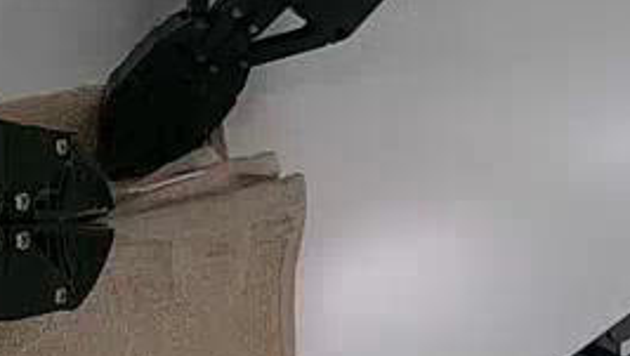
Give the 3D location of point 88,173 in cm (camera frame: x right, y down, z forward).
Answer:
(-8.2, -0.2, 18.1)

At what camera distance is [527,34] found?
42.7 centimetres

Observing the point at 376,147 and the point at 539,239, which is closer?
the point at 376,147

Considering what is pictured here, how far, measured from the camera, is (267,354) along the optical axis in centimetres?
34.0

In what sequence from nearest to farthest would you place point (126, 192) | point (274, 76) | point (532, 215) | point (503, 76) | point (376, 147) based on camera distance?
point (126, 192) → point (274, 76) → point (376, 147) → point (503, 76) → point (532, 215)

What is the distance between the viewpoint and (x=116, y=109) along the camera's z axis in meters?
0.251

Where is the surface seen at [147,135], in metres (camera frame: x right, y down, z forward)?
(-0.087, -0.022, 0.264)

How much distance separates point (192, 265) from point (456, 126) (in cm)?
23.6

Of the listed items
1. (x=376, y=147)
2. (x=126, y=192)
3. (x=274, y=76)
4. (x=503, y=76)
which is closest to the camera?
(x=126, y=192)

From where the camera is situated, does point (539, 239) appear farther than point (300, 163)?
Yes

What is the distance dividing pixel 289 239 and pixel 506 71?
23.4 cm

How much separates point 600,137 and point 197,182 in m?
0.408

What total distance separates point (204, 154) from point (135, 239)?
0.198ft

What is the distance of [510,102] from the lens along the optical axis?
17.13 inches

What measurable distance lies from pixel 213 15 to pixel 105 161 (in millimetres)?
95

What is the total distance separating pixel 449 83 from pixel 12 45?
29.1 centimetres

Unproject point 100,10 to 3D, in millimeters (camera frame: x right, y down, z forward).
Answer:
(-113, -88, 268)

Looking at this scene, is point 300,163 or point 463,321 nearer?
point 300,163

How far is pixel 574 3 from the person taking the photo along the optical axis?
1.465ft

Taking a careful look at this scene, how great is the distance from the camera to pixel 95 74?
0.896 ft

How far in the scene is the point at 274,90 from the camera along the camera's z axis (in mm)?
328

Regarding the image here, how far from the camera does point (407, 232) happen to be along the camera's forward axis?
40.9cm

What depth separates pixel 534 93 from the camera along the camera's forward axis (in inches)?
17.59
